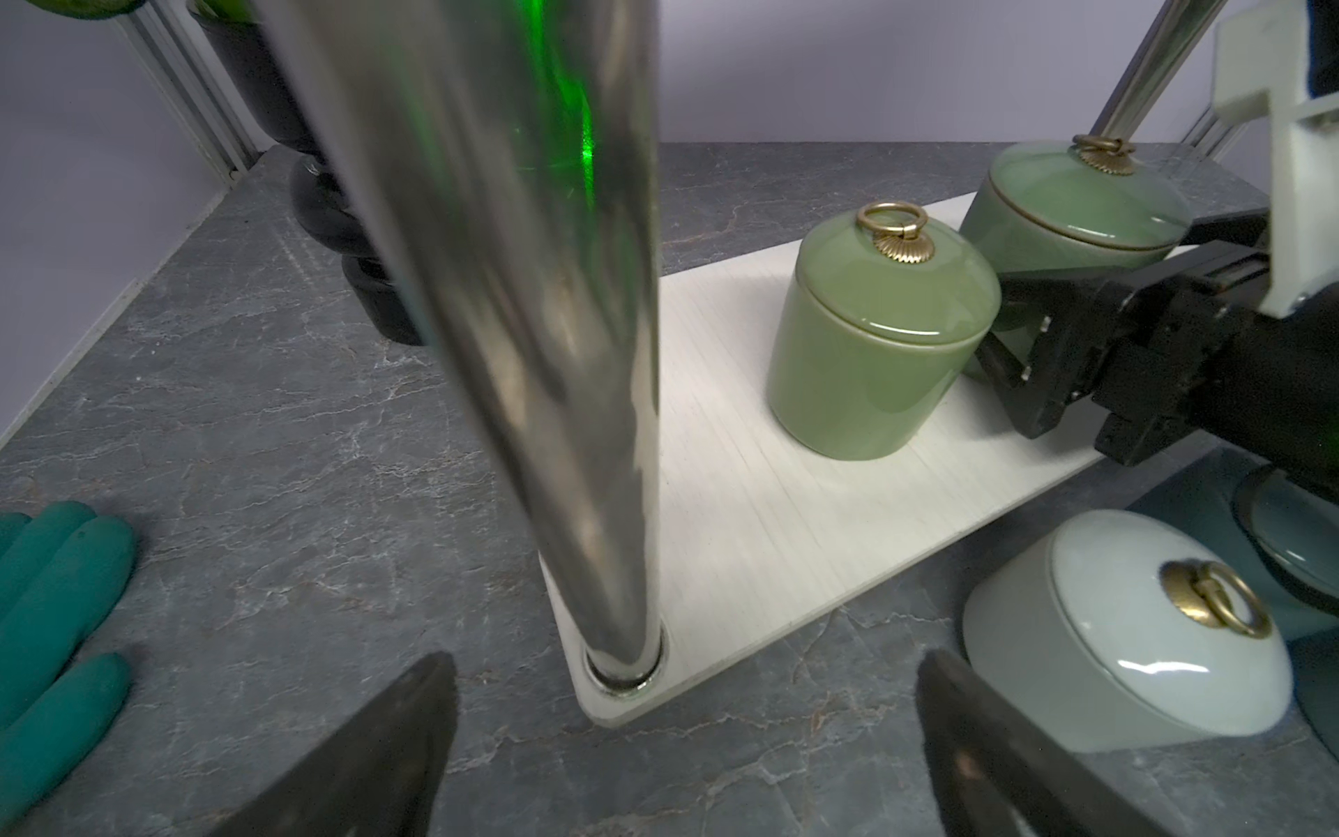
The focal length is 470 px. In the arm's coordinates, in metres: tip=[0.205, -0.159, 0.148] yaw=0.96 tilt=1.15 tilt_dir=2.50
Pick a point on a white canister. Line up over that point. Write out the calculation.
White canister: at (1123, 637)
Spot straight below the gripper: (654, 754)
Gap right in the image ≈ 0.154 m
Gap up in the image ≈ 0.022 m
Image right, in the arm's axes = (cos(yaw), sin(yaw)) = (cos(0.96), sin(0.96)) = (0.574, 0.819)
Image up, in the arm's axes = (-sin(yaw), cos(yaw)) = (-0.819, 0.574)
Move = gap right * image right + gap up * image up = 0.154 * (0.574, 0.819) + 0.022 * (-0.819, 0.574) = (0.070, 0.139) m
Target = tip + move = (0.205, -0.159) + (0.070, 0.139) = (0.275, -0.020) m
Distance to move = sqrt(0.070^2 + 0.139^2) = 0.156 m
Lined up before the move (within 0.02 m)? 0.156 >= 0.02, so no
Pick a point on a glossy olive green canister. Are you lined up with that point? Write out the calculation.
Glossy olive green canister: at (886, 323)
Spot straight below the gripper: (654, 754)
Gap right in the image ≈ 0.071 m
Gap up in the image ≈ 0.101 m
Image right, in the arm's axes = (cos(yaw), sin(yaw)) = (cos(0.96), sin(0.96)) = (0.574, 0.819)
Image up, in the arm's axes = (-sin(yaw), cos(yaw)) = (-0.819, 0.574)
Move = gap right * image right + gap up * image up = 0.071 * (0.574, 0.819) + 0.101 * (-0.819, 0.574) = (-0.042, 0.116) m
Target = tip + move = (0.205, -0.159) + (-0.042, 0.116) = (0.163, -0.043) m
Distance to move = sqrt((-0.042)^2 + 0.116^2) = 0.123 m
Lined up (within 0.02 m)? 0.123 >= 0.02, so no
